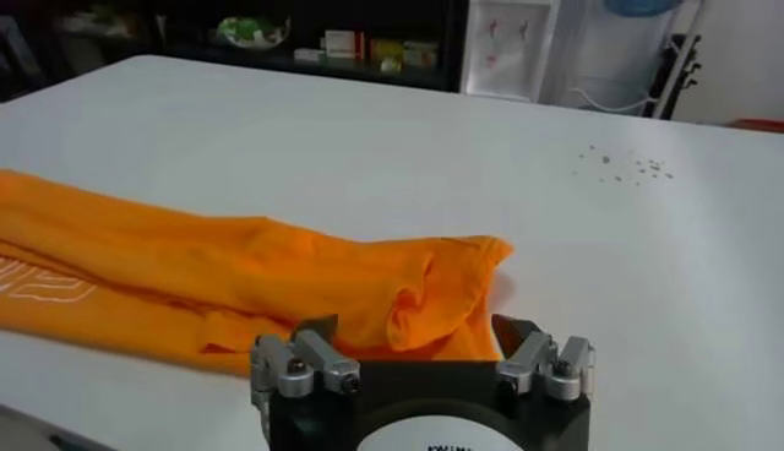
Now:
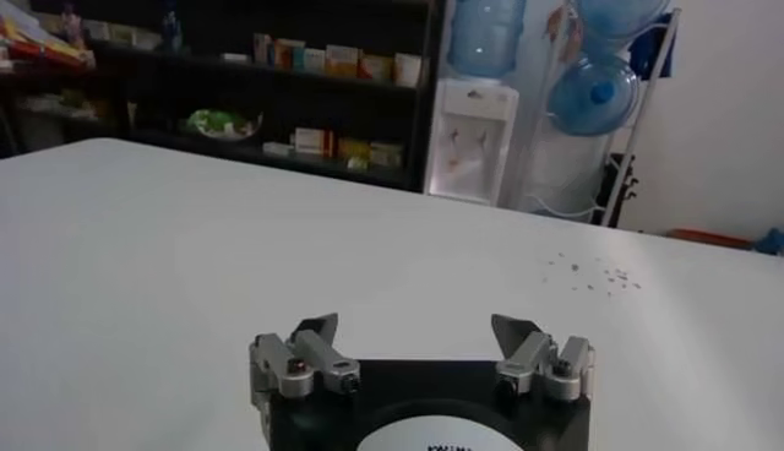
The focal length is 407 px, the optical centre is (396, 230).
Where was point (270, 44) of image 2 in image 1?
out of view
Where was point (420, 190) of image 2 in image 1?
[457, 90]
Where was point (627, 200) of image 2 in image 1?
[685, 89]
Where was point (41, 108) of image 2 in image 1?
[77, 28]
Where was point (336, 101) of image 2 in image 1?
out of view
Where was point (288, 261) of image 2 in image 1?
[327, 165]
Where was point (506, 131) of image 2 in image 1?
[550, 18]
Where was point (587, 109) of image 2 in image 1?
out of view
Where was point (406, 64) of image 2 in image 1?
out of view
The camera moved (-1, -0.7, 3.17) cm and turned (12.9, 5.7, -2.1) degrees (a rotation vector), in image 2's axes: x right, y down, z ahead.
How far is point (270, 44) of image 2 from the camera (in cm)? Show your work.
Match in image 1: out of view, so can't triangulate
Estimated depth ≈ 181.7 cm
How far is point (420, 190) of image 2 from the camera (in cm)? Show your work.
Match in image 1: (457, 90)
Lens distortion: small
Corrected for the turn = (457, 90) rotated by (-12.9, -5.7, 2.1) degrees = (417, 189)
Disparity in x = 417 − 420 = -3 px, too small to triangulate
Estimated depth ≈ 169.7 cm
